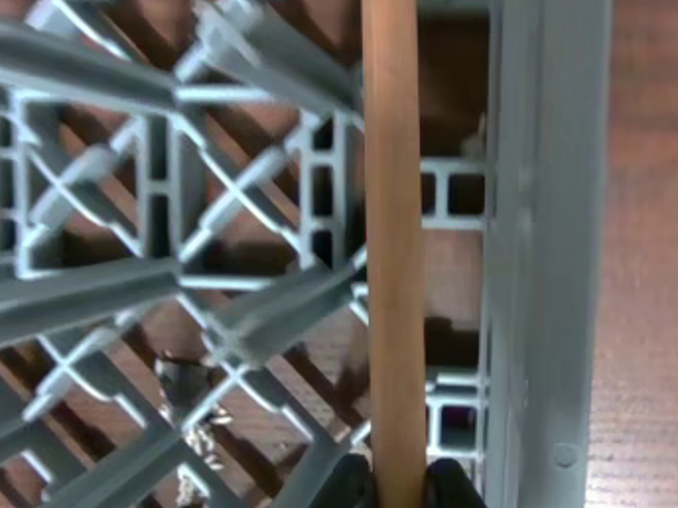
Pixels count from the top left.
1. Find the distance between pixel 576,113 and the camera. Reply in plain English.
Somewhere near 8.9 cm.
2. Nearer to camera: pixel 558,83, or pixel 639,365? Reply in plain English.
It looks like pixel 558,83 is nearer.
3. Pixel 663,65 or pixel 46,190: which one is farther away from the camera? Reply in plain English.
Pixel 46,190 is deeper.
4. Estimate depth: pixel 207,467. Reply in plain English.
Roughly 20.9 cm.
